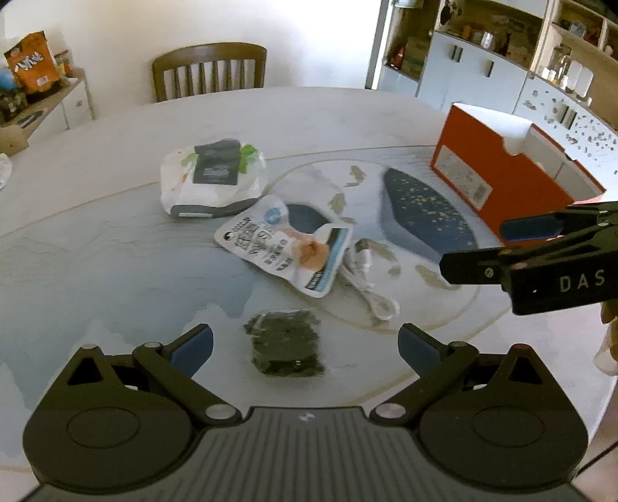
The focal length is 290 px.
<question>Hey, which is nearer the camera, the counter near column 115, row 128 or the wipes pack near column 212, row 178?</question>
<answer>the wipes pack</answer>
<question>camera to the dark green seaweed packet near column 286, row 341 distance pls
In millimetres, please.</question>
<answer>169 millimetres</answer>
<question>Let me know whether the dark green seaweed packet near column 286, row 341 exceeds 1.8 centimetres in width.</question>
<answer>yes</answer>
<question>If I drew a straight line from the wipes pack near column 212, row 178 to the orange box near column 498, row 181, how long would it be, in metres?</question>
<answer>0.323 metres</answer>
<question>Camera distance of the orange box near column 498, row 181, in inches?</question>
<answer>11.1 inches</answer>
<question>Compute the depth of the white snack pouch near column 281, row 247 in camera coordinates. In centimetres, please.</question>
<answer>23.5 centimetres</answer>
